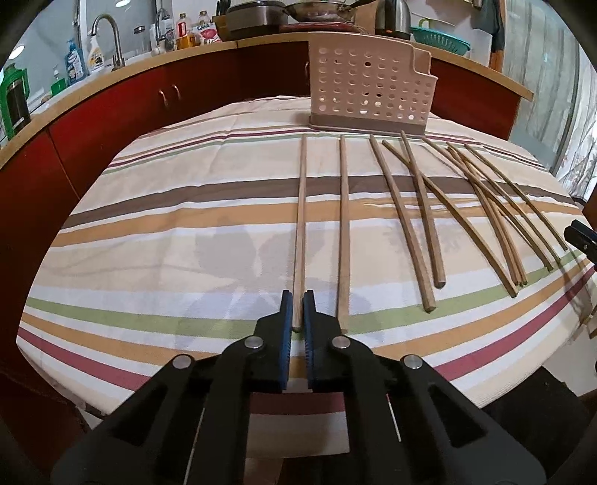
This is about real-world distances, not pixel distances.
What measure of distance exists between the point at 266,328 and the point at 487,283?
165mm

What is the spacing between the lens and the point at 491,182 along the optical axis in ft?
0.717

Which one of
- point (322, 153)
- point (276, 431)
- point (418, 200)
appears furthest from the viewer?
point (322, 153)

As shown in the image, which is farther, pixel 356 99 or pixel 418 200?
pixel 356 99

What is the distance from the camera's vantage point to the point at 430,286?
0.130 meters

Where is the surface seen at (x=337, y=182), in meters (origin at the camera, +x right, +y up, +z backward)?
(0.037, 0.056, -0.211)

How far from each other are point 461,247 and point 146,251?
0.856ft

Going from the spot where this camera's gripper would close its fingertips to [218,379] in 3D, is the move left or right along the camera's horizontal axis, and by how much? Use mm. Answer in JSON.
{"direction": "left", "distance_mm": 22}

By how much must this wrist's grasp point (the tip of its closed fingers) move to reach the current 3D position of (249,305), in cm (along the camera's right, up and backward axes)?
(-2.9, -0.4, -0.1)

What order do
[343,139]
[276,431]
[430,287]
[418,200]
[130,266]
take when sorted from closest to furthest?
[276,431] → [430,287] → [130,266] → [418,200] → [343,139]

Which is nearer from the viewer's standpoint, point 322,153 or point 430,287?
point 430,287

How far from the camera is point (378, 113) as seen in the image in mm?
274

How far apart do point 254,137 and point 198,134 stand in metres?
0.112

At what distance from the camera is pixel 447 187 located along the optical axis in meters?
0.210

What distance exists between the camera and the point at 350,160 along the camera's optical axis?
9.48 inches

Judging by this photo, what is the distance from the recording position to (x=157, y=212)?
7.59 inches

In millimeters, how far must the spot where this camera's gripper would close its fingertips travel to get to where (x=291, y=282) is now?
15

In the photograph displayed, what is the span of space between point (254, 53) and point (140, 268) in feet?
3.126

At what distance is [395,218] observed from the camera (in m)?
0.179

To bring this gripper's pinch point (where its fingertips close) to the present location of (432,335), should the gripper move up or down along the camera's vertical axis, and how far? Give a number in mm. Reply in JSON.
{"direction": "down", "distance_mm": 22}

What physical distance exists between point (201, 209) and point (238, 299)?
0.325 feet

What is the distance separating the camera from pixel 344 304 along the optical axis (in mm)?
130

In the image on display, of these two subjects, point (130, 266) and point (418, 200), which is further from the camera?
point (418, 200)

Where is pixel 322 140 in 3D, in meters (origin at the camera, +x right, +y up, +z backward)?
(0.030, 0.130, -0.275)

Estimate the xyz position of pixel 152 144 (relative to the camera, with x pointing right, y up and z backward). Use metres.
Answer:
(-0.263, 0.175, -0.325)

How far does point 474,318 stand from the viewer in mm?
115
